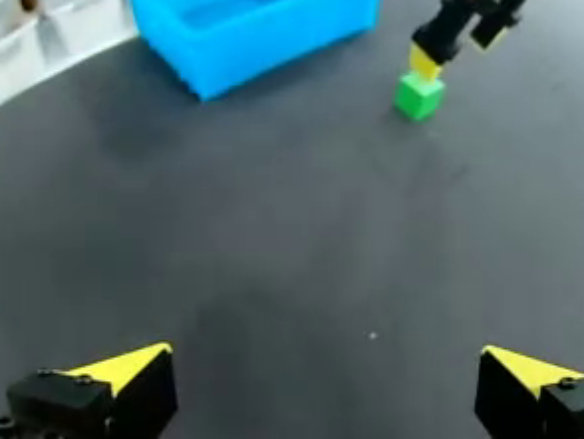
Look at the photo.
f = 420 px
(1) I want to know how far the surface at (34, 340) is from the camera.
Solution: Roughly 24.0 cm.
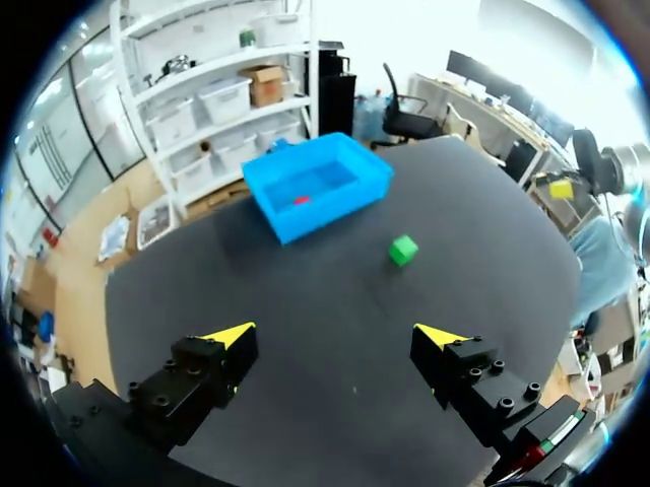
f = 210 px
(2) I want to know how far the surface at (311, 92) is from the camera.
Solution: Roughly 114.5 cm.
